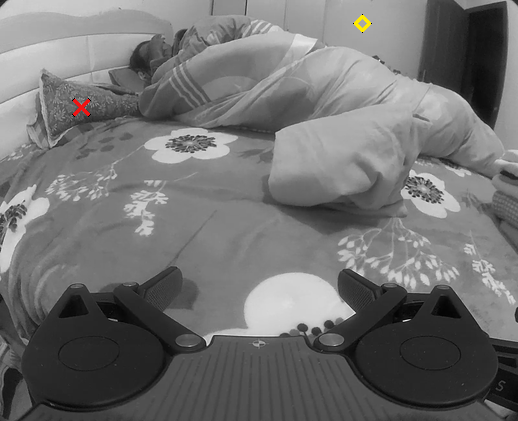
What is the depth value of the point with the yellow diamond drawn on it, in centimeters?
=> approx. 162.6 cm
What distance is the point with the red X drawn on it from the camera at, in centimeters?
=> approx. 56.9 cm
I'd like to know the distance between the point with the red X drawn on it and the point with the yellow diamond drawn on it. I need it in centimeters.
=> approx. 237.6 cm
